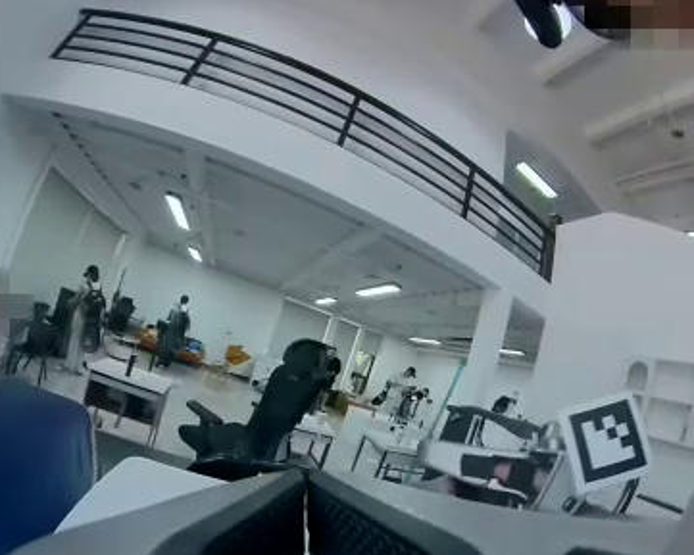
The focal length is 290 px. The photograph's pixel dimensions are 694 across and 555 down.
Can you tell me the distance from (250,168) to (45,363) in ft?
10.183

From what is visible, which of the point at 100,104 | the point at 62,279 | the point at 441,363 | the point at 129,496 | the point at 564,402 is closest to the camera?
the point at 129,496

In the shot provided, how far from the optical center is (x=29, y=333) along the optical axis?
1993 millimetres

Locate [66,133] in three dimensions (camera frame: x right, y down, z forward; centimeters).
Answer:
(-306.1, -184.7, 231.8)

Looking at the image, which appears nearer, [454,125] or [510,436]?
[510,436]

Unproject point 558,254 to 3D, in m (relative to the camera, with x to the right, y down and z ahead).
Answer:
(2.758, -0.383, 3.525)

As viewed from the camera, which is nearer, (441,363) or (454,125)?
(454,125)

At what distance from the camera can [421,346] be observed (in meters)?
5.183

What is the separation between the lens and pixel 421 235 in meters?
2.645

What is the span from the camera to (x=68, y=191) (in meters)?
2.861

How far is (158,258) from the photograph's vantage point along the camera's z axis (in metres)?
4.394

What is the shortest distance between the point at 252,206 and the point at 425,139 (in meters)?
2.104

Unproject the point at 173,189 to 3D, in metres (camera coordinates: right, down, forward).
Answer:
(-2.206, -1.244, 3.398)

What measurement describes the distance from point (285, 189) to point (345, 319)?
2788 mm

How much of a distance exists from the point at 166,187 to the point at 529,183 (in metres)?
5.426

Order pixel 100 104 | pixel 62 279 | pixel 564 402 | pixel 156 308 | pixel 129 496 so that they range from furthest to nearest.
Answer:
pixel 156 308, pixel 62 279, pixel 564 402, pixel 100 104, pixel 129 496

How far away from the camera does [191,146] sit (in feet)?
6.925

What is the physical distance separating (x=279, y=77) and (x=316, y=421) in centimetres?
316.6

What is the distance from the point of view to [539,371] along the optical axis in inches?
119.90

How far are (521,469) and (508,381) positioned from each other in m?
5.843

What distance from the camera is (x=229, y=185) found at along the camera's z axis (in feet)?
10.069

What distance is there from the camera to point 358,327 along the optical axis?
16.741 ft
